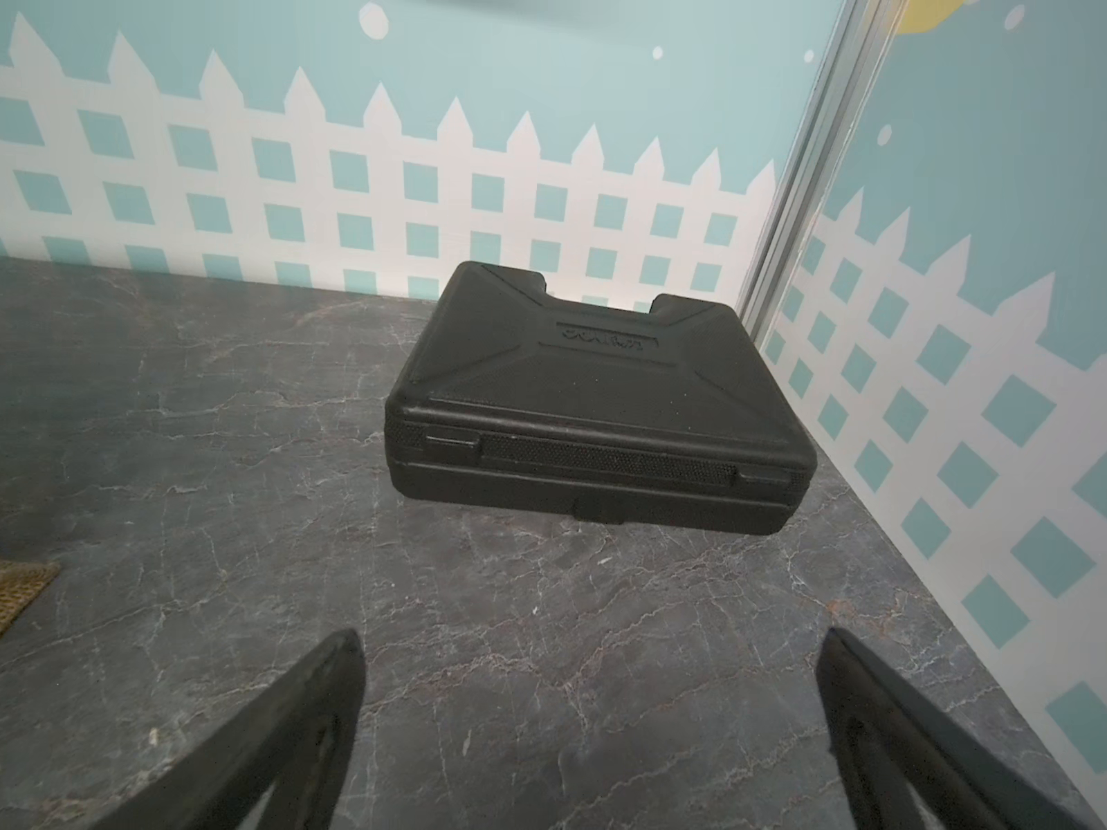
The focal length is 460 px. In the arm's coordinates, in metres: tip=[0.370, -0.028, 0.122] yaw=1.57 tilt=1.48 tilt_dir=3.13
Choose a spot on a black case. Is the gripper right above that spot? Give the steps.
Black case: at (587, 388)
Going straight down, the gripper lands: below the image
Gap right in the image ~ 0.001 m
Gap up in the image ~ 0.169 m
Image right, in the arm's axes = (cos(yaw), sin(yaw)) = (cos(1.57), sin(1.57)) = (0.001, 1.000)
Image up, in the arm's axes = (-sin(yaw), cos(yaw)) = (-1.000, 0.001)
Move = gap right * image right + gap up * image up = 0.001 * (0.001, 1.000) + 0.169 * (-1.000, 0.001) = (-0.169, 0.001) m
Target = tip + move = (0.370, -0.028) + (-0.169, 0.001) = (0.201, -0.027) m
Length of the move = sqrt((-0.169)**2 + 0.001**2) = 0.169 m
Lined up (within 0.02 m)? 0.169 >= 0.02, so no
